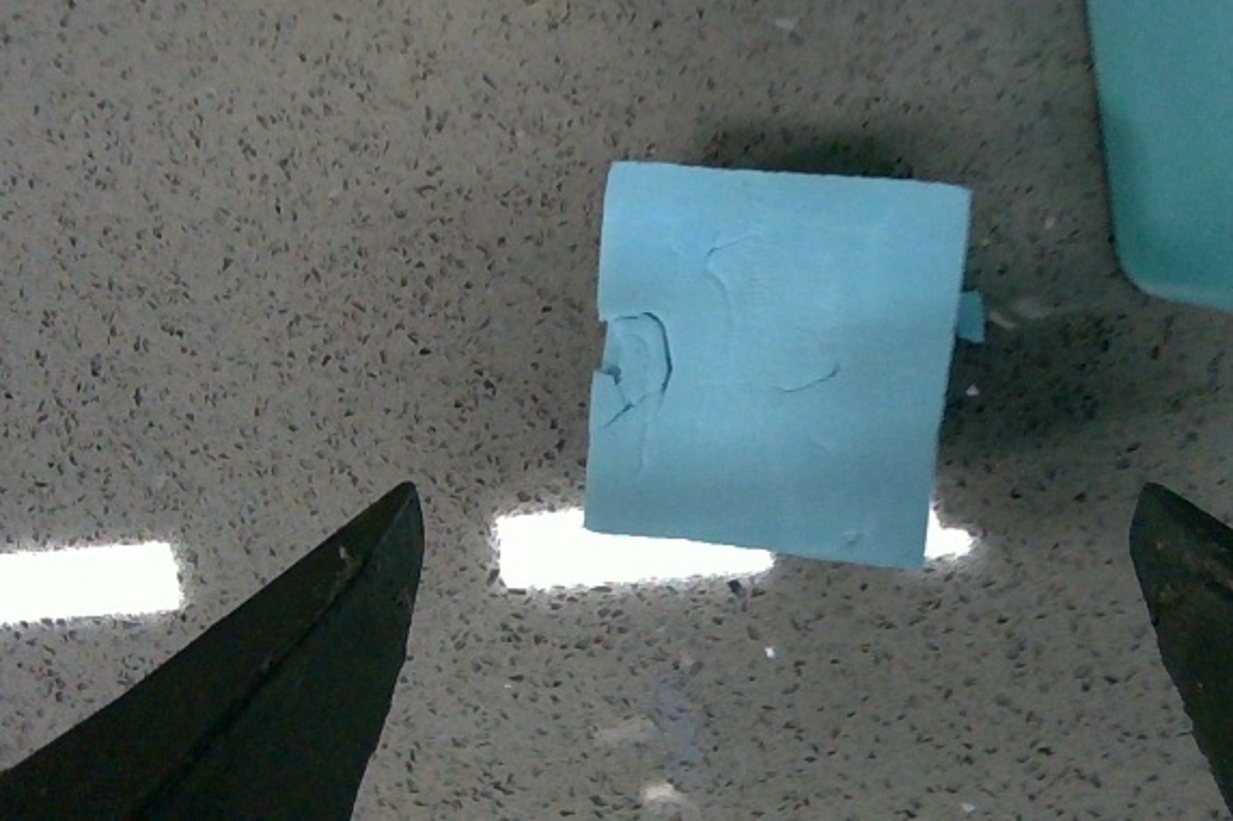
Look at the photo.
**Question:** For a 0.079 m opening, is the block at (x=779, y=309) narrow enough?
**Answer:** yes

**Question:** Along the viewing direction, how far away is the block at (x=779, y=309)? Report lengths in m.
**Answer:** 0.134 m

